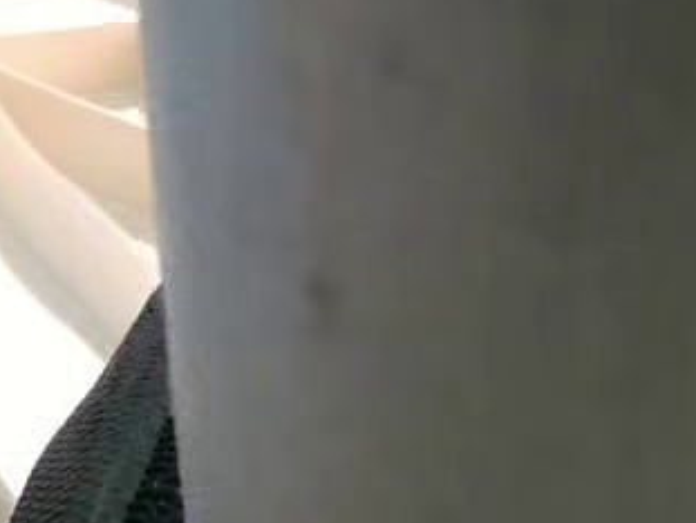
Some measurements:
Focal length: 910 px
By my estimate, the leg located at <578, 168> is 5 centimeters from the camera.
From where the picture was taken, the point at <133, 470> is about 7 centimeters away.
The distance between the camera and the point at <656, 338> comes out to 5 centimeters.
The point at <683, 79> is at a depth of 5 centimeters.
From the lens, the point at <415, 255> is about 5 centimeters away.
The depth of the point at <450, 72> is 5 centimeters.
